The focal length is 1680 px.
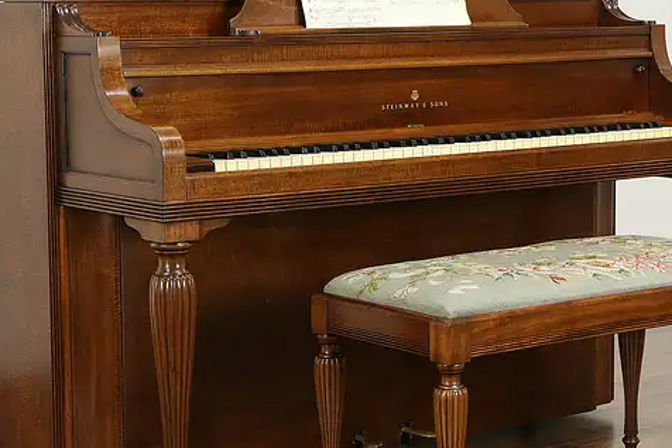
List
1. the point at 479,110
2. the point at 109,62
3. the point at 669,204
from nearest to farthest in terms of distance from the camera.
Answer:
the point at 109,62
the point at 479,110
the point at 669,204

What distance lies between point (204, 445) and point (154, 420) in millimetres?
157

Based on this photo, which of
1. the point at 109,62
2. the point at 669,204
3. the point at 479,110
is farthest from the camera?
the point at 669,204

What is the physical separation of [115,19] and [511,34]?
37.1 inches

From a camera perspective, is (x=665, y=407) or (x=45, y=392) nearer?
(x=45, y=392)

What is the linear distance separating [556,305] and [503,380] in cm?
99

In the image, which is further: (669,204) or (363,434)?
(669,204)

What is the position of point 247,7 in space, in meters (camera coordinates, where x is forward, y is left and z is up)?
(3.43, 0.18, 0.44)

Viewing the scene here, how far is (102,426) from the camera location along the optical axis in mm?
3419

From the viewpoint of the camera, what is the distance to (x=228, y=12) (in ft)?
11.5

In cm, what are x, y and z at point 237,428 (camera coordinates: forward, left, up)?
(363, 21, -44)

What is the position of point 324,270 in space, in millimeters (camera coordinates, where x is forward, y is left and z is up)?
(3694, 26, -103)

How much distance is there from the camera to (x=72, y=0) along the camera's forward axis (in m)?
3.29

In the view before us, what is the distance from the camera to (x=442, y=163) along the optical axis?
3.42 m

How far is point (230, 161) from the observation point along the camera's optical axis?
312cm

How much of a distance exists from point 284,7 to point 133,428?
3.04 feet

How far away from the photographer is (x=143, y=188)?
3067 millimetres

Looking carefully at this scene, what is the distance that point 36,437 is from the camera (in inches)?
136

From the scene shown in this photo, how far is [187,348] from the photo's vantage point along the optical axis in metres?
3.11

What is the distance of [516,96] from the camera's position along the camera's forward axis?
3.79 m

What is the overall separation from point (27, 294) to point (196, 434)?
18.5 inches

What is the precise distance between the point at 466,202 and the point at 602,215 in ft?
1.47

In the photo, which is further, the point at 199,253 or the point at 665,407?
the point at 665,407
